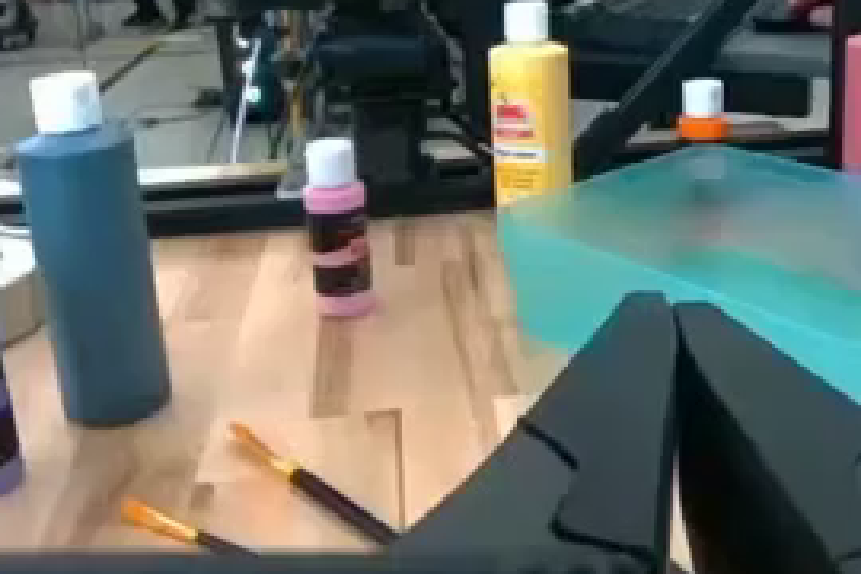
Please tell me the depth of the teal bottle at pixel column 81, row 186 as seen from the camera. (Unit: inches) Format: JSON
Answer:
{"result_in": 18.1}
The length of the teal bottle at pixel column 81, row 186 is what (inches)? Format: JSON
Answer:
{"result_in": 6.7}
